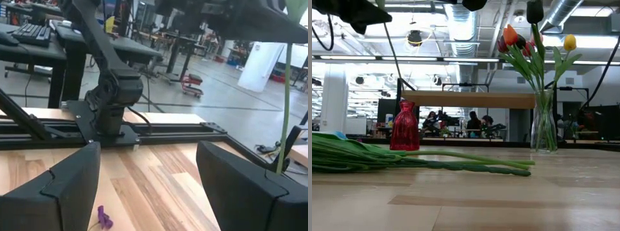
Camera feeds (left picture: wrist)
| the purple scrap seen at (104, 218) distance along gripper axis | 15 cm |
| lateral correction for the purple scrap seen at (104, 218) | left 4 cm |
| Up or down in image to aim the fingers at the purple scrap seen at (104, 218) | down |
